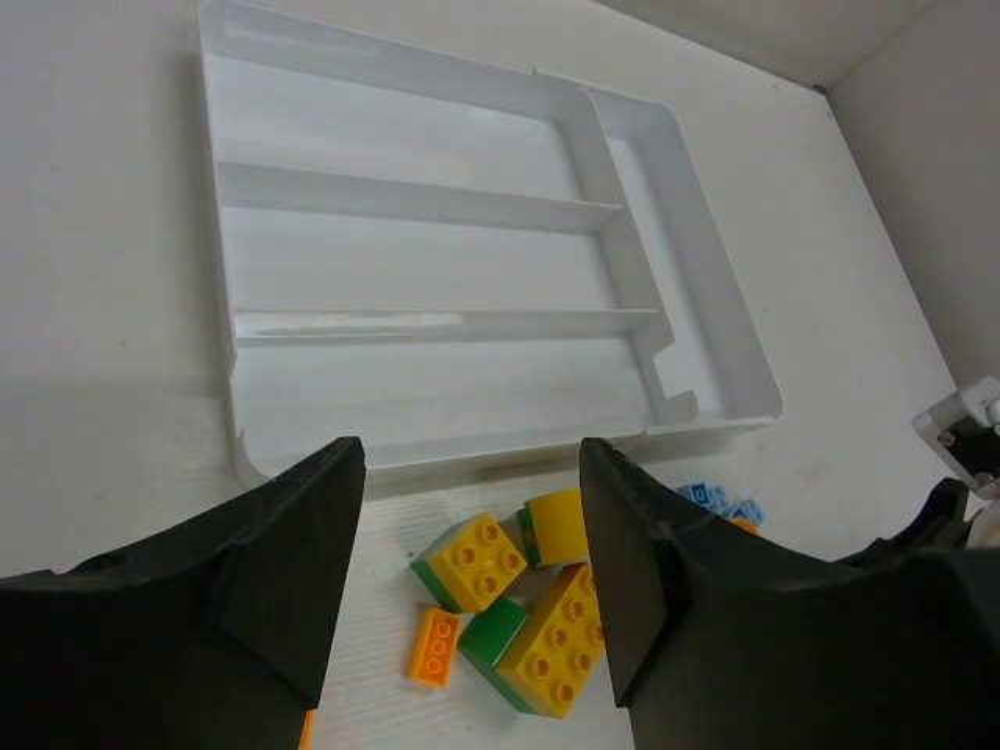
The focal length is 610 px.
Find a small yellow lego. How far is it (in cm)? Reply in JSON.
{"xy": [547, 664], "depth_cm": 26.9}
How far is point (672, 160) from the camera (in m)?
0.485
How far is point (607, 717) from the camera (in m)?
0.314
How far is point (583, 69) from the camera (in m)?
0.523
